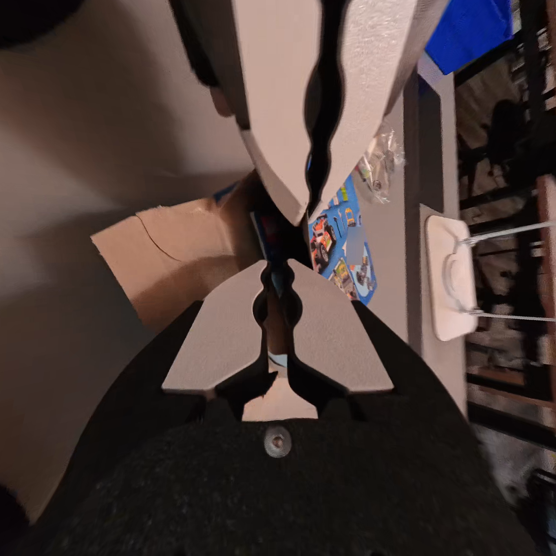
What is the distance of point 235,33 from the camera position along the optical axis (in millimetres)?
68

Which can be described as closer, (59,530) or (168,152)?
(59,530)

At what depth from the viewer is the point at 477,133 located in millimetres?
2551

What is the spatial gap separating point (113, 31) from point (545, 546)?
2641mm

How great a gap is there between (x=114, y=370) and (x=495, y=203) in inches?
147.77

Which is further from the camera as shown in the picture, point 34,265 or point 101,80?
point 101,80

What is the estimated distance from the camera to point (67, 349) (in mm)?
154

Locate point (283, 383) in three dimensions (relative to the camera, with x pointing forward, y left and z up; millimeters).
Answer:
(239, -5, -108)

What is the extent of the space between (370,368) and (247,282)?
0.200 feet

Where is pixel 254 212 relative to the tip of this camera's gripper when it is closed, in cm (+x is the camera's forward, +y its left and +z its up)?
(0.1, 1.4, 3.2)

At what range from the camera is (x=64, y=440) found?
14.9cm

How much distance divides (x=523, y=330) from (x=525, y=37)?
5.380 feet

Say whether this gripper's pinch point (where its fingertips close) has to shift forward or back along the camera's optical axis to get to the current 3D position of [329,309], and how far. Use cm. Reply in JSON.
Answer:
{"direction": "back", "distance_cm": 5.3}

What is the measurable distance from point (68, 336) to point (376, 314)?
0.325 meters

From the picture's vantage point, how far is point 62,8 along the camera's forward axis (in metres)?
0.161

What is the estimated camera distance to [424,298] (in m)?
0.395

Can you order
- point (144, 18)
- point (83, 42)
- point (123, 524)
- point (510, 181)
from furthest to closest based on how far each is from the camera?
1. point (510, 181)
2. point (144, 18)
3. point (83, 42)
4. point (123, 524)

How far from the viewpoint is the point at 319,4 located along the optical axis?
7.0 cm

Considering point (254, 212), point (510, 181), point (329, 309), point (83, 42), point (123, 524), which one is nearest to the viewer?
point (123, 524)

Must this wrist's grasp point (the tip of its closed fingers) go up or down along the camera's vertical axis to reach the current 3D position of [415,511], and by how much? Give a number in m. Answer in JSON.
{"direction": "down", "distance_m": 0.049}

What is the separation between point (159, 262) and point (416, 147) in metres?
0.482

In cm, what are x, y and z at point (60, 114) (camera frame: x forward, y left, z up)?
(16.1, 15.0, 11.3)

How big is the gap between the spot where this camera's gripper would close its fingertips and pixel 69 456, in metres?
0.182

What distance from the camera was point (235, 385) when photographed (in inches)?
2.63

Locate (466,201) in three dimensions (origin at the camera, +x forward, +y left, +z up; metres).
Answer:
(1.693, -1.367, 0.554)

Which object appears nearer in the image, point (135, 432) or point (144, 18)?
point (135, 432)

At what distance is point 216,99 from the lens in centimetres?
9.9
